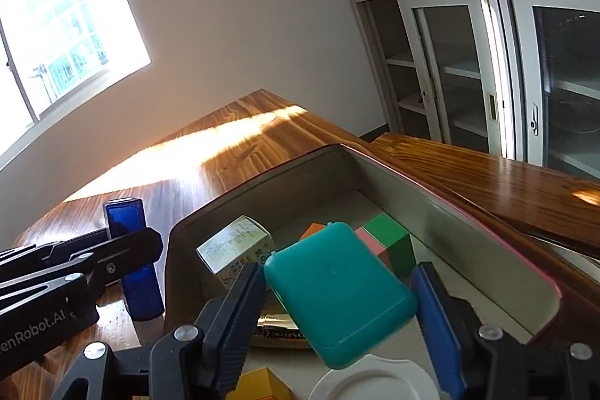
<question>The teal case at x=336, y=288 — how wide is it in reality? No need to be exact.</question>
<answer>4 cm</answer>
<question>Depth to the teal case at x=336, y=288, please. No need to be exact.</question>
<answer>11 cm</answer>
